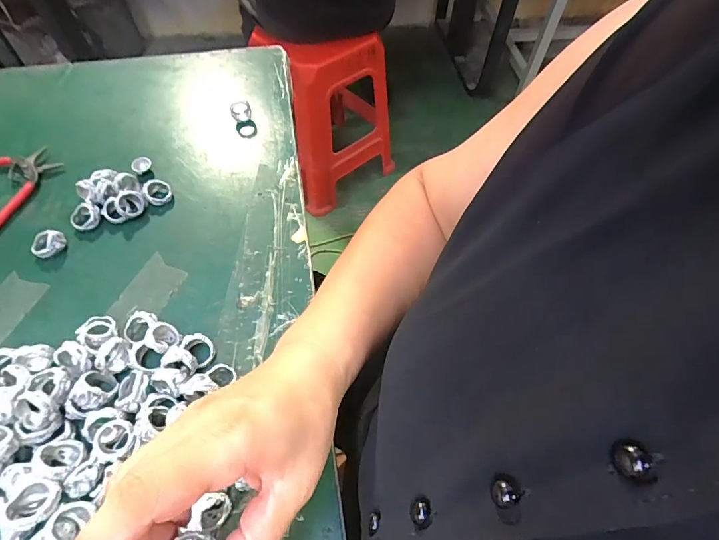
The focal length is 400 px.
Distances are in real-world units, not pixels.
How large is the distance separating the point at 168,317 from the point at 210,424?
204mm

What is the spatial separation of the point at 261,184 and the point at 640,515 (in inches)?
15.66

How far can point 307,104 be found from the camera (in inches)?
43.04

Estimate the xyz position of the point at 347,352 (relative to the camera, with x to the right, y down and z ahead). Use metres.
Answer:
(-0.007, 0.049, 0.236)

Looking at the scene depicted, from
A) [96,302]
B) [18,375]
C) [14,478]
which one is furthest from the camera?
[96,302]

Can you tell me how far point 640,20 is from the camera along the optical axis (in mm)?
173

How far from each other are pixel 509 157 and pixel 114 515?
0.756ft

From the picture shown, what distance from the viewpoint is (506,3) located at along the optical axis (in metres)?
1.749

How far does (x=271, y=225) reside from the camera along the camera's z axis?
1.318 feet

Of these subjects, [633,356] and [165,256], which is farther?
[165,256]

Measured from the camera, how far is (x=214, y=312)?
350 millimetres

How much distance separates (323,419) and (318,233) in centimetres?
110.9

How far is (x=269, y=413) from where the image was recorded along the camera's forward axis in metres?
0.182

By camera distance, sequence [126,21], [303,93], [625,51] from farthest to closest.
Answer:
[126,21], [303,93], [625,51]

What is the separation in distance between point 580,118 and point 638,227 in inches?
2.61

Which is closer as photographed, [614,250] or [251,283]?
[614,250]

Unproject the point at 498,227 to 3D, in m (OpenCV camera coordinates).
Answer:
(0.072, -0.022, 0.205)

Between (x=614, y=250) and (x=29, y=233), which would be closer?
(x=614, y=250)

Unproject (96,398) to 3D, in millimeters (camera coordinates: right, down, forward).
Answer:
(-190, 93, 289)

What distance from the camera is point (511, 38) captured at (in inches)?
72.35

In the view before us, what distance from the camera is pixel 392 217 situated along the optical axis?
0.318 meters

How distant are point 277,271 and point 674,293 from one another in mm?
298

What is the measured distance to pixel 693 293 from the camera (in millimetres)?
137
